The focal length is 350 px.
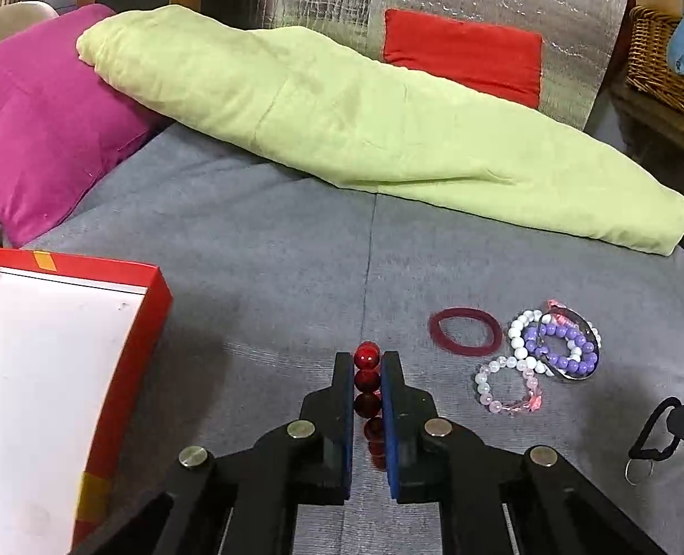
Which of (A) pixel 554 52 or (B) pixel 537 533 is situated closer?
(B) pixel 537 533

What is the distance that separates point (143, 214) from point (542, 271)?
1.269 feet

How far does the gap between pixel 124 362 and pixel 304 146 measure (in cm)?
25.9

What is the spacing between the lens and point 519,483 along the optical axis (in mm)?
60

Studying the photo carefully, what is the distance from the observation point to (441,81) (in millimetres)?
522

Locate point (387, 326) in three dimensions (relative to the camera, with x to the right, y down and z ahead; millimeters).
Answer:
(31, 33, 232)

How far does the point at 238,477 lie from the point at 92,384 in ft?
0.52

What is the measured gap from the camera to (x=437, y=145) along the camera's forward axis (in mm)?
341

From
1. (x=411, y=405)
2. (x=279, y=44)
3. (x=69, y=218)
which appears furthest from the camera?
(x=279, y=44)

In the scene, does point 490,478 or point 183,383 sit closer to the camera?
point 490,478

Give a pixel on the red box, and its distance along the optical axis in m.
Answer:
(126, 393), 0.151 m

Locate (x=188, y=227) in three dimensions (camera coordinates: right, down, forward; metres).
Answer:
(-0.135, -0.043, 0.281)

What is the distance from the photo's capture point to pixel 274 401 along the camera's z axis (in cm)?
18.4

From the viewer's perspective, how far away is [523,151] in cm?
36.4

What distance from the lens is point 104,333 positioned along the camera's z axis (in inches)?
7.26

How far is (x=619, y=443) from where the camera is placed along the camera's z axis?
164mm

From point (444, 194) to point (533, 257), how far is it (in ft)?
0.38

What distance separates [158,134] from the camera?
0.38 metres
